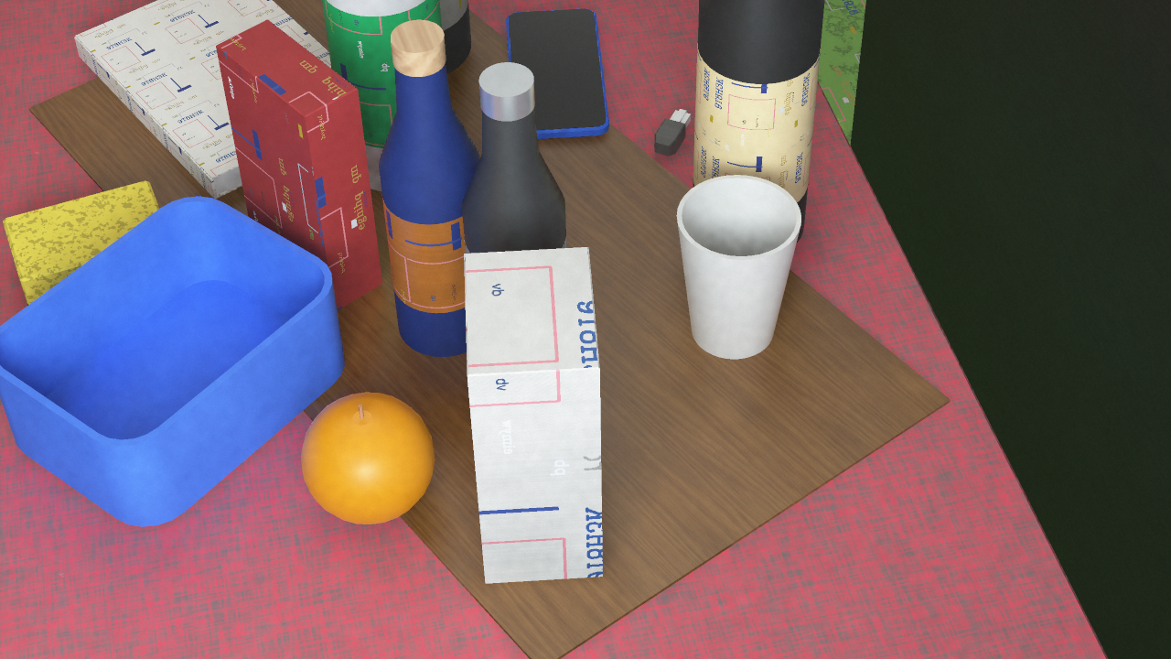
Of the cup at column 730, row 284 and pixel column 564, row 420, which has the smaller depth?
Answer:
Pixel column 564, row 420.
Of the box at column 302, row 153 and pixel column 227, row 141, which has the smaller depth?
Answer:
The box at column 302, row 153.
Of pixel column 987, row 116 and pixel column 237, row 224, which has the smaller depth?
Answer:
Pixel column 237, row 224.
